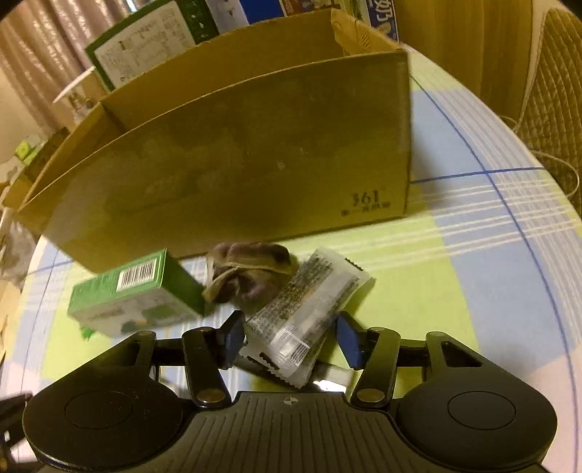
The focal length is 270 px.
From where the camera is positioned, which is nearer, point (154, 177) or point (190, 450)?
point (190, 450)

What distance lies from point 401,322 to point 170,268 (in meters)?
0.15

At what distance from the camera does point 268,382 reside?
0.16m

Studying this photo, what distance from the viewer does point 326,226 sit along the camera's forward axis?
0.670 feet

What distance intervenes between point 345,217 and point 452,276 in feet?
0.29

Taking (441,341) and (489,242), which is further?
(489,242)

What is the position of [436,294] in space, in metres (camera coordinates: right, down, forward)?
(0.097, 0.028, 0.161)

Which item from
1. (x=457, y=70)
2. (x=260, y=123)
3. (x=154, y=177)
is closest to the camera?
(x=260, y=123)

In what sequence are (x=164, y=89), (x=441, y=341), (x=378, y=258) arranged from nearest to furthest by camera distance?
(x=441, y=341), (x=378, y=258), (x=164, y=89)

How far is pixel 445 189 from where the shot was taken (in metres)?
0.20

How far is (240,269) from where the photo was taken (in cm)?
16.0

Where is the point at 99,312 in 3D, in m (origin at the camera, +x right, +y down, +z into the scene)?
(-0.150, 0.048, 0.170)

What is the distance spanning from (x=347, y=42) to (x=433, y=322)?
243mm

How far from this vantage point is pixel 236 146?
13.8cm

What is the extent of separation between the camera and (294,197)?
17.5 centimetres

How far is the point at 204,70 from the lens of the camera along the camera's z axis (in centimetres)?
26.6

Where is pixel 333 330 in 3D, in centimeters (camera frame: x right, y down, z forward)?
(2.7, 5.0, 16.4)

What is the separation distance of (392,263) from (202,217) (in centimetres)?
13.8

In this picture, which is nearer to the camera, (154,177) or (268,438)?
(268,438)

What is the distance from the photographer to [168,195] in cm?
16.5

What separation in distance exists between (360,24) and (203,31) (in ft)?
0.80

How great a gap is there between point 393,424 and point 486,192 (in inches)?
8.90

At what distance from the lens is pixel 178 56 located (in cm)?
24.5
